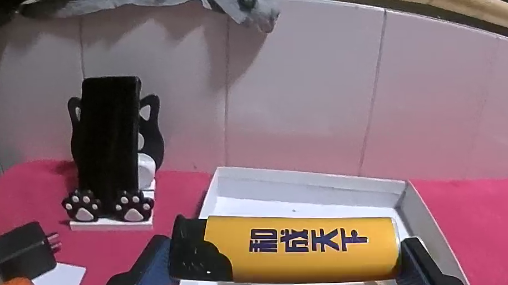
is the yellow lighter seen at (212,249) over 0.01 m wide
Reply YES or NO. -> YES
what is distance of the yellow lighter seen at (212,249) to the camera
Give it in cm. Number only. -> 10.6
